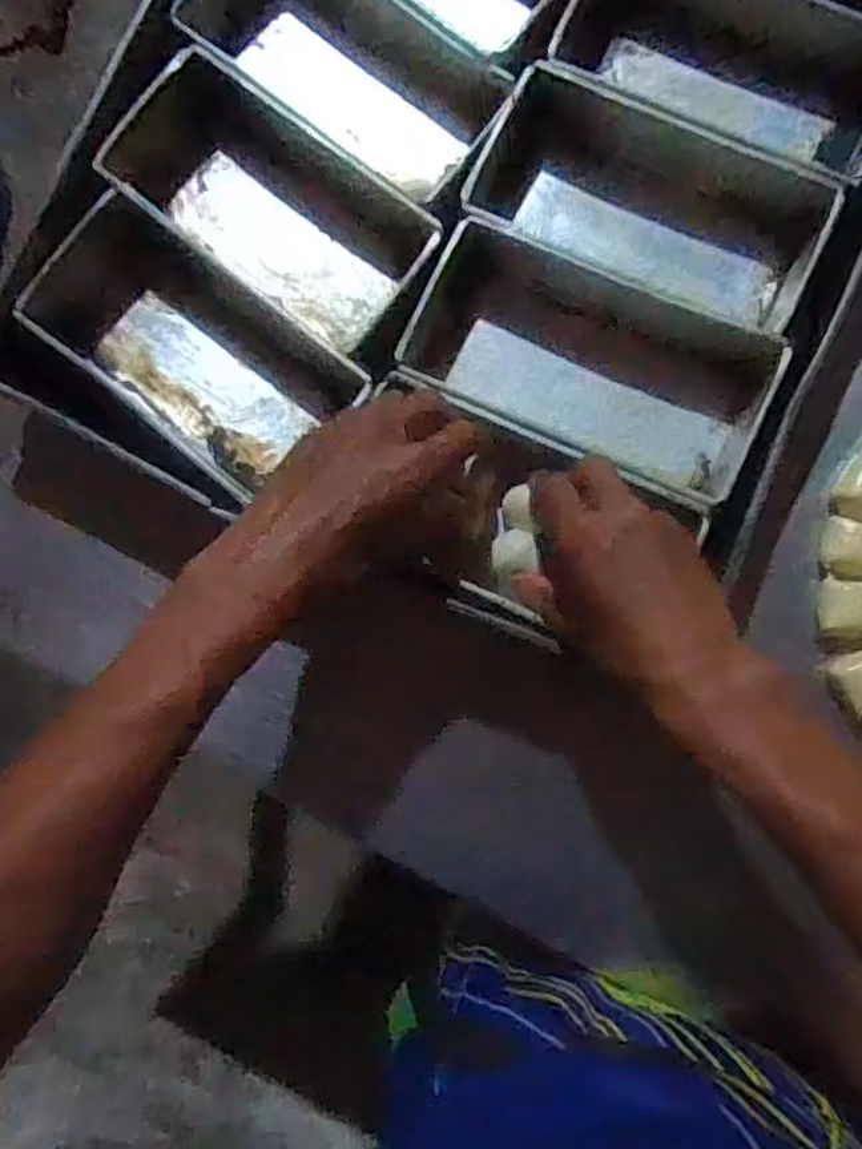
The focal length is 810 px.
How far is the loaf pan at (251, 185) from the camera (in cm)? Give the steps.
Edge pixels: (144, 101), (396, 296)
Actual size ≈ 19.3 cm
Size in the image = √((396 - 144)² + (296 - 101)²) = 319 px
Distance from the camera = focal length × actual size / size in the image = 810 × 19.3 / 319 = 49.0 cm
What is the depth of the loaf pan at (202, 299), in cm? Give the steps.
Edge pixels: (51, 259), (291, 445)
Actual size ≈ 18.3 cm
Size in the image = √((291 - 51)² + (445 - 259)²) = 304 px
Distance from the camera = focal length × actual size / size in the image = 810 × 18.3 / 304 = 48.8 cm
